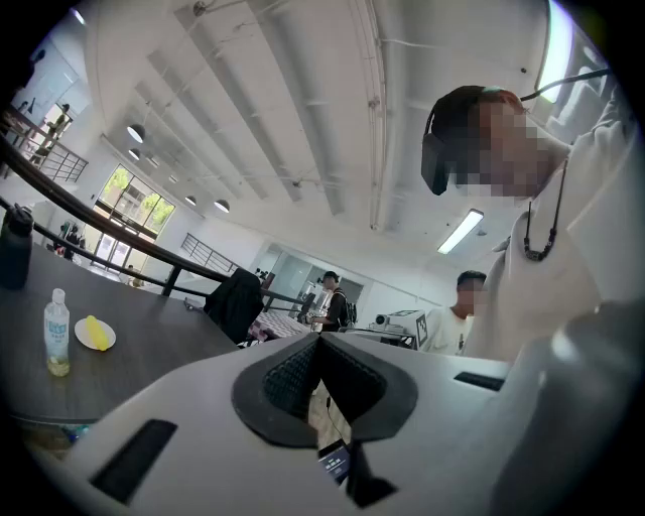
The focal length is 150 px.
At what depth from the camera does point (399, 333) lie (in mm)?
247

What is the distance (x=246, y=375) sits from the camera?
53mm

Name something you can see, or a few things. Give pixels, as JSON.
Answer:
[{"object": "small white plate", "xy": [105, 331]}, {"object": "dark flask", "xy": [14, 247]}, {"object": "clear bottle", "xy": [55, 333]}]

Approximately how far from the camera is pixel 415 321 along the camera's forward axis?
0.241 m

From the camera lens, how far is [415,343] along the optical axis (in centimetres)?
22.7
